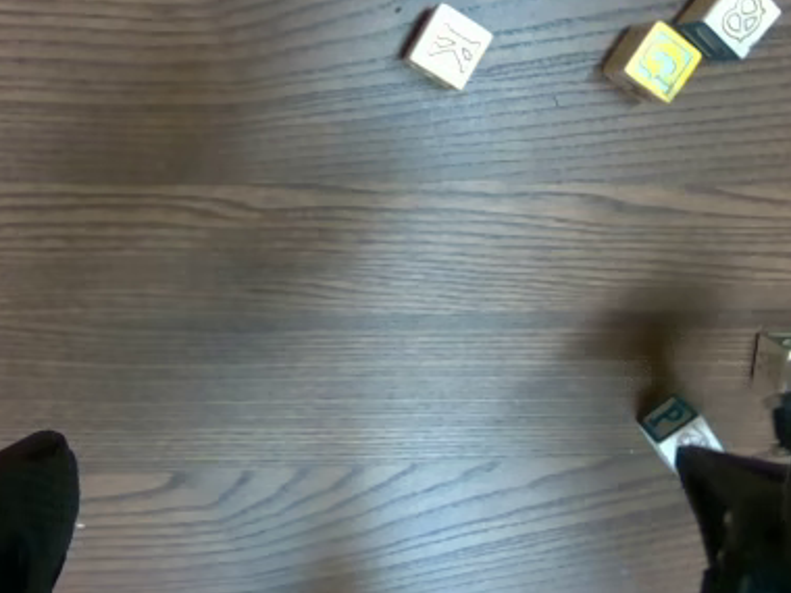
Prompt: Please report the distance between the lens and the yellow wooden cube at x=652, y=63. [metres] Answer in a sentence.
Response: Relative to the camera, the yellow wooden cube at x=652, y=63 sits at a depth of 0.33 m.

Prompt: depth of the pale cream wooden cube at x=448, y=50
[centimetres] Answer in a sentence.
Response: Along the camera's viewing axis, the pale cream wooden cube at x=448, y=50 is 31 cm out.

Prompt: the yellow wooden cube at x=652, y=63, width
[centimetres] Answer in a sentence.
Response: The real width of the yellow wooden cube at x=652, y=63 is roughly 4 cm.

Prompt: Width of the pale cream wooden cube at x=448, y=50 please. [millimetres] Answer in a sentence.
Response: A gripper closing on the pale cream wooden cube at x=448, y=50 needs an opening of about 30 mm.

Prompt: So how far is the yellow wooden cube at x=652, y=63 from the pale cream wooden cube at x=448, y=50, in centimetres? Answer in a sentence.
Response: The 3D distance between the yellow wooden cube at x=652, y=63 and the pale cream wooden cube at x=448, y=50 comes to 10 cm.

